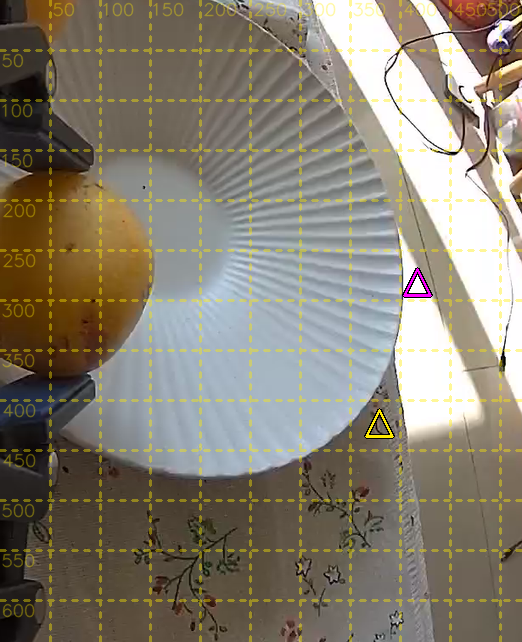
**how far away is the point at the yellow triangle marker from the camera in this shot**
Its depth is about 301 mm.

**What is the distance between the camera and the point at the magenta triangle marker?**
Approximately 873 mm.

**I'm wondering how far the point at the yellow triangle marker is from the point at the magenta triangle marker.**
Best guess: 603 mm.

